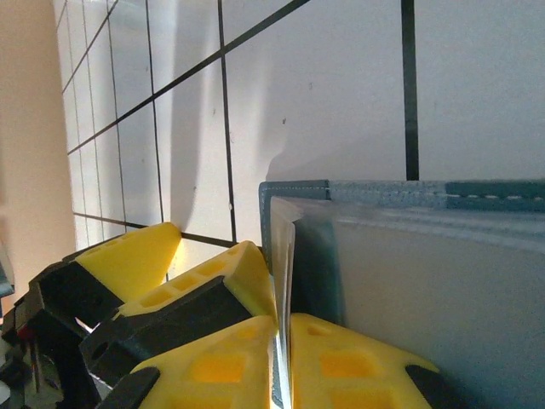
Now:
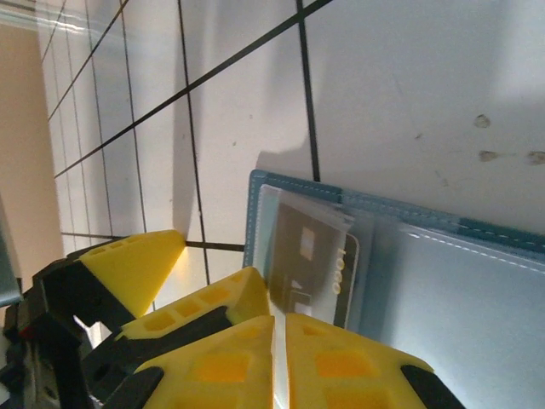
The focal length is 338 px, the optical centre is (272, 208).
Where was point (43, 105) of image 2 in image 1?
[56, 75]
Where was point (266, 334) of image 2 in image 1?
on the gripper
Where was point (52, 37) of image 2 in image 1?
[67, 1]
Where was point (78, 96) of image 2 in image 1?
[93, 66]
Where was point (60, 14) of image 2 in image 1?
out of view
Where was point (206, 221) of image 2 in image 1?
[237, 217]
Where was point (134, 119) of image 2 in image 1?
[153, 91]
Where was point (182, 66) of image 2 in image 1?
[216, 23]
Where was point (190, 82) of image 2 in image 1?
[225, 43]
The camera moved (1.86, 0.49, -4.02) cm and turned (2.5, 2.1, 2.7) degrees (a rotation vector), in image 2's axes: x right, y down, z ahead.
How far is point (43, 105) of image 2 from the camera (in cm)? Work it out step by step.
Same point in image 1: (56, 75)
Lens distortion: small
Without the rotation = (56, 75) rotated by (-2.5, -2.1, -2.7) degrees = (36, 99)
Parallax in x = 36 - 43 = -7 px, too small to triangulate
Depth ~ 64.8 cm
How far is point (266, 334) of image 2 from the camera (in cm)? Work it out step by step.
Same point in image 1: it moves with the camera, so can't triangulate
Depth ~ 7.7 cm
